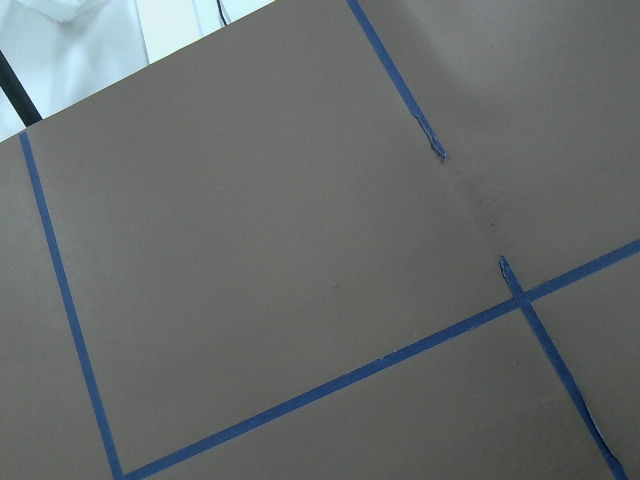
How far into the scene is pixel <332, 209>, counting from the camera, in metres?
0.456 metres.
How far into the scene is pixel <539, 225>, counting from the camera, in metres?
0.420 metres.
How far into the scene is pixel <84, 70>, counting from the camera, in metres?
0.667 metres.
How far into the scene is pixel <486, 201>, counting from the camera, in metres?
0.433 metres.
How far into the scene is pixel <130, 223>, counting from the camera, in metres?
0.491 metres.
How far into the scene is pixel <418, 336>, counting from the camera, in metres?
0.417 metres.
